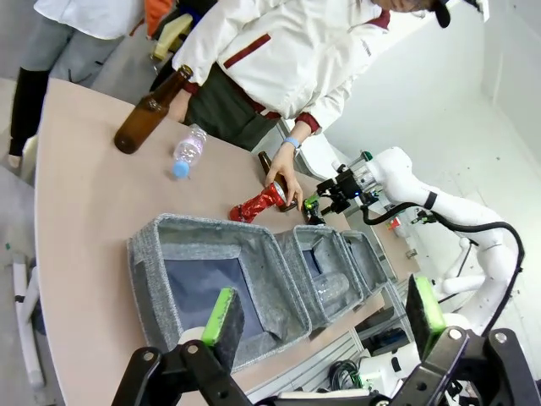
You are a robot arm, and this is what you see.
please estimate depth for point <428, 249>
about 2.648 m
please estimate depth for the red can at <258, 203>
about 0.640 m
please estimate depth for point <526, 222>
about 2.133 m
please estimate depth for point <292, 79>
about 0.798 m
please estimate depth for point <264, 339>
about 0.516 m
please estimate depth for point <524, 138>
about 2.156 m
